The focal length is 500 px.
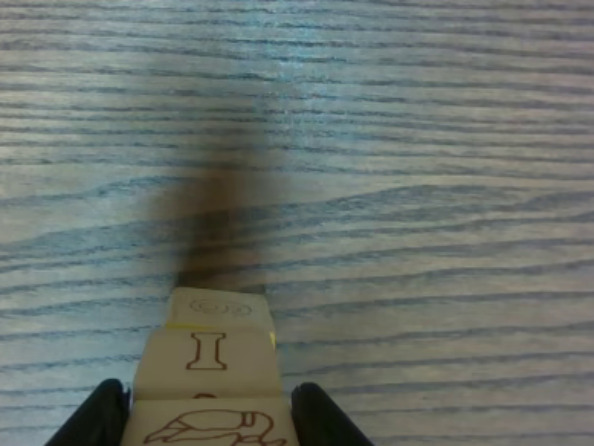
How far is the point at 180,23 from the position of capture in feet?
0.460

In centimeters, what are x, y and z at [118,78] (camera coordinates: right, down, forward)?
(-5.3, -4.3, 14.0)

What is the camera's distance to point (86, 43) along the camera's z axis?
0.448 feet

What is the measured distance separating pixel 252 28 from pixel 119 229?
7.2 cm

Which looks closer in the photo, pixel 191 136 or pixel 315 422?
pixel 315 422

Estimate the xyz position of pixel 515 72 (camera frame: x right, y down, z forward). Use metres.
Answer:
(0.064, -0.045, 0.158)

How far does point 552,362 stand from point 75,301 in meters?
0.158

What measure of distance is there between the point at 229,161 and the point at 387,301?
68 millimetres

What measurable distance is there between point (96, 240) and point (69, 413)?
61 mm

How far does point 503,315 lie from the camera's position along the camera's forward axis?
172mm

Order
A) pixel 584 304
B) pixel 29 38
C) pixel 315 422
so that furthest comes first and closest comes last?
1. pixel 584 304
2. pixel 29 38
3. pixel 315 422

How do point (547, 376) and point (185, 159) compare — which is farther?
point (547, 376)

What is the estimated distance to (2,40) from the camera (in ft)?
0.435

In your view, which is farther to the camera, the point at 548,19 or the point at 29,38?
the point at 548,19

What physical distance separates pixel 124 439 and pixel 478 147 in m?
0.131

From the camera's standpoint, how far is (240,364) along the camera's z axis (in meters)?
0.106

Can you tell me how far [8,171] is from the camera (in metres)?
0.139

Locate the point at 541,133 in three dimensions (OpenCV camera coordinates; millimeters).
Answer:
(73, -27, 163)

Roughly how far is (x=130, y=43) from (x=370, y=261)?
0.099 metres

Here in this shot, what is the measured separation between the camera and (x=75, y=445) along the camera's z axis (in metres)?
0.064

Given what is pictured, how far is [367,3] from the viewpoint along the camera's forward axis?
14.8 centimetres

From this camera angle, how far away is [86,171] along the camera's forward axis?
143 mm

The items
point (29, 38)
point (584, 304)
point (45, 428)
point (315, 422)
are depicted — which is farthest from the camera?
point (584, 304)
